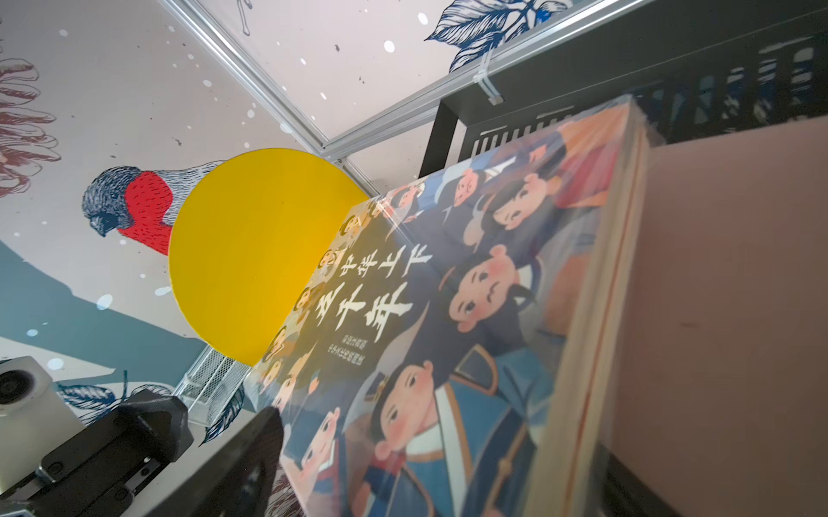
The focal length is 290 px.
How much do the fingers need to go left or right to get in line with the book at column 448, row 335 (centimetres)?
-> 1.4 cm to the right
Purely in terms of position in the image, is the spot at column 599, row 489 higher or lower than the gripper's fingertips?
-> lower
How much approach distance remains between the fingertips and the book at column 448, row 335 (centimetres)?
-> 2.1 cm
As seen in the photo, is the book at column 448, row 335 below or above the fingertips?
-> above
